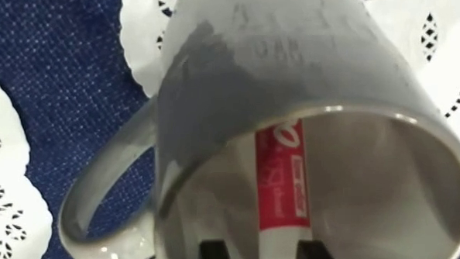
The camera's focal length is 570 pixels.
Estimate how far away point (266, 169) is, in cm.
17.5
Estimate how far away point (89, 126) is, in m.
0.270
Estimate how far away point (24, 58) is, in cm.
24.6
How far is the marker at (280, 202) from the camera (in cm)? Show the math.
Real size ≈ 1.5 cm
Edge pixels: (257, 203), (308, 202)
Apparent size = √((308 − 257)² + (203 − 202)²) = 51 px
Distance = focal length × real size / apparent size = 570 × 1.5 / 51 = 16.8 cm
